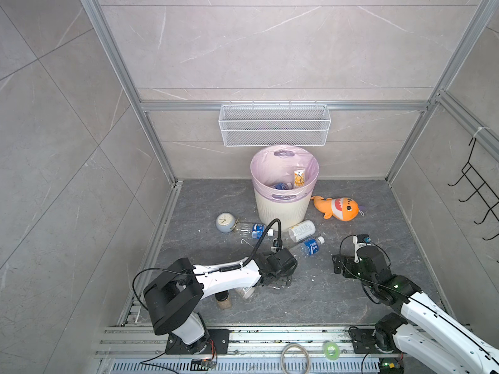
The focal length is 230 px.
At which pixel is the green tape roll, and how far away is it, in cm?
(325, 346), 74.4 cm
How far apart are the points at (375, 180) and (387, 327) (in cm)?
78.3
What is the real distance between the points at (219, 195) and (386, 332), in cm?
88.0
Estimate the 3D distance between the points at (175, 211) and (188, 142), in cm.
33.5
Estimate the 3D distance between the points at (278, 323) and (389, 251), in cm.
54.9
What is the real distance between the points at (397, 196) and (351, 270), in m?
0.687
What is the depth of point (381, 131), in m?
1.039
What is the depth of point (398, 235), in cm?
101.9
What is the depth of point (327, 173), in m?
1.240
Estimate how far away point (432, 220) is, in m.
0.982
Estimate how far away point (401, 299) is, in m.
0.544
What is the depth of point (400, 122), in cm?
100.4
